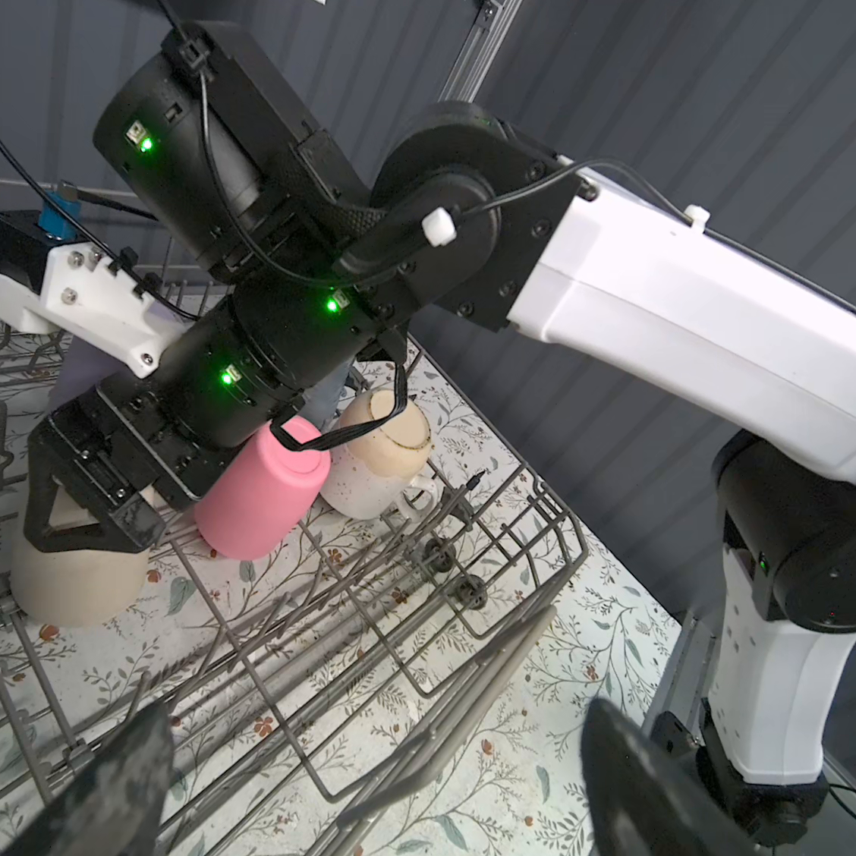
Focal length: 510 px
If the image were rotated by four quarter turns, would the pink cup seen at 256,501 sit on the right or left? left
If the camera turned away from the pink cup seen at 256,501 by mistake, from which edge of the view would the pink cup seen at 256,501 leave, right or left? left
